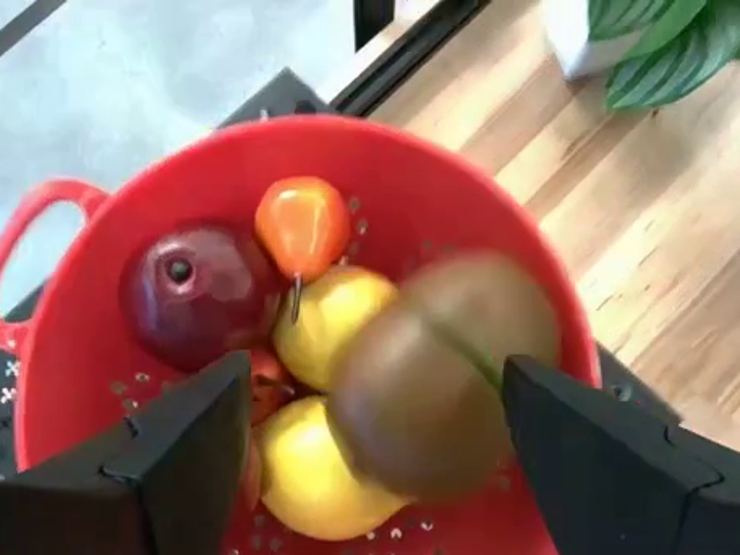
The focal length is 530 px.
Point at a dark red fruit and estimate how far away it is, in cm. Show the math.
Pixel: (196, 292)
Opposite edges: (129, 325), (270, 264)
Span in pixels = √((270 - 129)² + (325 - 264)²) = 154 px
Physical span ≈ 4.5 cm
Depth = focal length · physical span / span in pixels = 530 · 4.5 / 154 = 15.5 cm
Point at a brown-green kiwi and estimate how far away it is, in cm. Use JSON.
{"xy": [441, 397], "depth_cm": 12.9}
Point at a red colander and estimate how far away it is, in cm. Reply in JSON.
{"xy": [54, 350], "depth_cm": 15.0}
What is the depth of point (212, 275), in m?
0.145
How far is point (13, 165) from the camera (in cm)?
137.3
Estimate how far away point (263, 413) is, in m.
0.168
